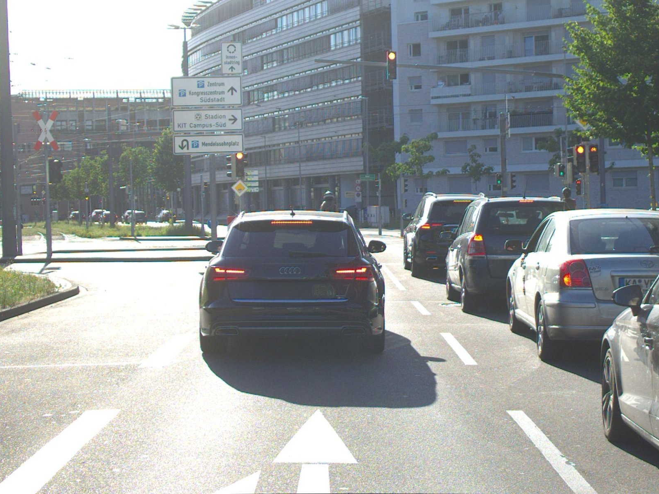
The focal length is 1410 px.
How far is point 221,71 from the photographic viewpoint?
3966cm

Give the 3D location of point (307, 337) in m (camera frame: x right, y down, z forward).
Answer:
(-0.20, 0.85, 13.30)

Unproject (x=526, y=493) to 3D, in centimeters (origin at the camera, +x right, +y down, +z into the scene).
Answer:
(106, 132, 757)

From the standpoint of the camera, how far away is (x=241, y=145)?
39.7 m

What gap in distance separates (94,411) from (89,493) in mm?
2815

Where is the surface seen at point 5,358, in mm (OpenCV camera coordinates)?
(-3220, 1104, 14062)

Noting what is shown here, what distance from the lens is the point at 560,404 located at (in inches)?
414

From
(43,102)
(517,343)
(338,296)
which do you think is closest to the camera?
(338,296)

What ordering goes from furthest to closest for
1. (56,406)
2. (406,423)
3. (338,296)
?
1. (338,296)
2. (56,406)
3. (406,423)

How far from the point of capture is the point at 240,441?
8.83 metres

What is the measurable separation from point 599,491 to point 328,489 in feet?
4.75

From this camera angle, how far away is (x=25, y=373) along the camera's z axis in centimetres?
1276

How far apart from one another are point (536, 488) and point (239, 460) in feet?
5.92

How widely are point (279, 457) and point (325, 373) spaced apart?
398 cm

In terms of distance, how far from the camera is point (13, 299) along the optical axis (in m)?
21.3

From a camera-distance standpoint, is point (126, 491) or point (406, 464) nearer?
point (126, 491)

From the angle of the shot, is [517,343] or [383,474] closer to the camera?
[383,474]

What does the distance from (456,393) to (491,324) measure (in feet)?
19.6

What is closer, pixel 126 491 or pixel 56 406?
pixel 126 491

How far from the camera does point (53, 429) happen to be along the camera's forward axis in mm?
9524

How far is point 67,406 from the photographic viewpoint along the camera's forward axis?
10.6 metres

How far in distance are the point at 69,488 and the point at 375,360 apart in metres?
6.10

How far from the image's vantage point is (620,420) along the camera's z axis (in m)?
9.01
